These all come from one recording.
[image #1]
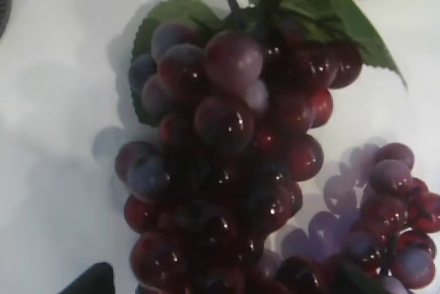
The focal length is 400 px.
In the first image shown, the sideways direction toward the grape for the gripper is left.
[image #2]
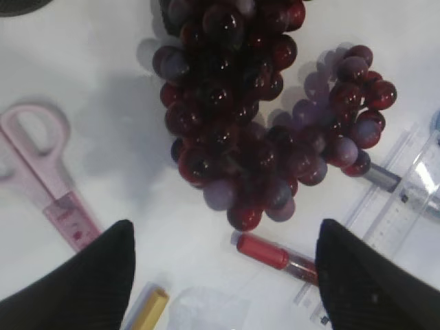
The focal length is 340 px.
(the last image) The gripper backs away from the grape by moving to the left.
